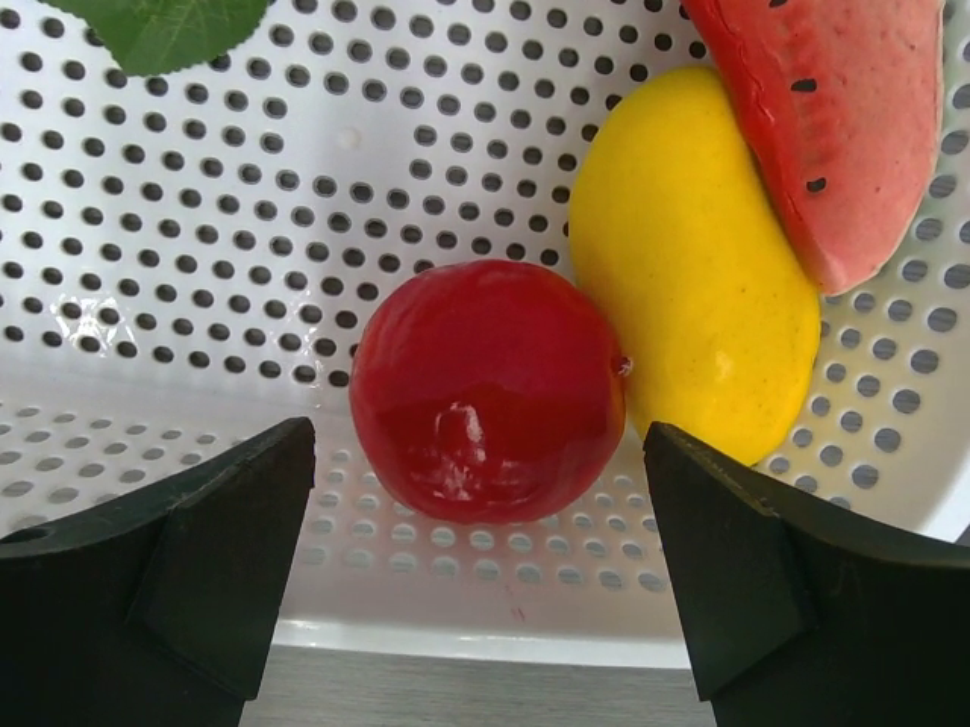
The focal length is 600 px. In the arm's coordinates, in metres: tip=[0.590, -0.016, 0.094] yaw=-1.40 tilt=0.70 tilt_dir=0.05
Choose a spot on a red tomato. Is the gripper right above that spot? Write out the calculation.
Red tomato: pixel (490, 415)
Spot straight below the gripper: (476, 434)
Offset right in the image: about 0.003 m
Offset up in the image: about 0.007 m
Image right, in the arm's axes = (cos(yaw), sin(yaw)) = (cos(-1.40), sin(-1.40)) = (0.170, -0.985)
Image up, in the arm's axes = (-sin(yaw), cos(yaw)) = (0.985, 0.170)
Move = offset right * image right + offset up * image up = 0.003 * (0.170, -0.985) + 0.007 * (0.985, 0.170) = (0.007, -0.002) m
Goal = tip + move = (0.590, -0.016) + (0.007, -0.002) = (0.597, -0.018) m
Length of the move = sqrt(0.007^2 + (-0.002)^2) = 0.007 m
Lined up (within 0.02 m)? 0.007 < 0.02, so yes
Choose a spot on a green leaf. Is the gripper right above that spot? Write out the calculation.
Green leaf: pixel (153, 37)
Spot straight below the gripper: (476, 434)
Offset right in the image: about -0.091 m
Offset up in the image: about 0.107 m
Image right, in the arm's axes = (cos(yaw), sin(yaw)) = (cos(-1.40), sin(-1.40)) = (0.170, -0.985)
Image up, in the arm's axes = (-sin(yaw), cos(yaw)) = (0.985, 0.170)
Move = offset right * image right + offset up * image up = -0.091 * (0.170, -0.985) + 0.107 * (0.985, 0.170) = (0.090, 0.108) m
Goal = tip + move = (0.590, -0.016) + (0.090, 0.108) = (0.680, 0.092) m
Length of the move = sqrt(0.090^2 + 0.108^2) = 0.141 m
Lined up (within 0.02 m)? 0.141 >= 0.02, so no
